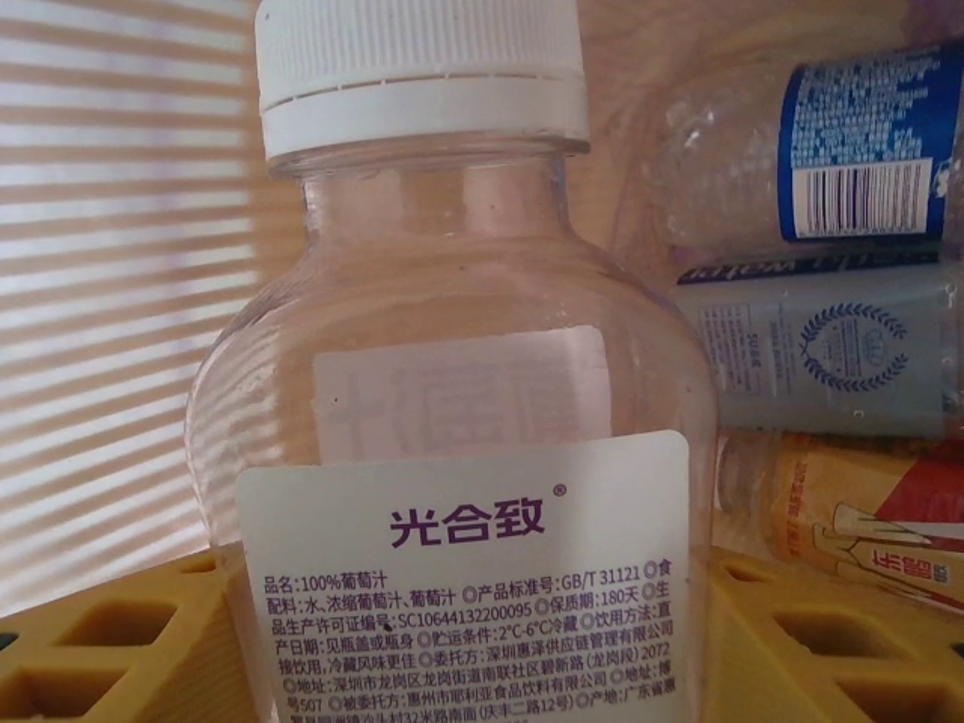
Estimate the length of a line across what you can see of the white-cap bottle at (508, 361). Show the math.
True size ≈ 6.4 cm
Opposite edges: (205, 361), (704, 361)
Size in pixels = 704 - 205 = 499 px
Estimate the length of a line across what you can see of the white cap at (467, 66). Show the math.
True size ≈ 4.1 cm
Opposite edges: (260, 79), (582, 60)
Size in pixels = sqrt((582 - 260)^2 + (79 - 60)^2) = 323 px
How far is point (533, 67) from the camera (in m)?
0.071
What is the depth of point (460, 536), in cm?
6.7
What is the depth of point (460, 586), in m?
0.067
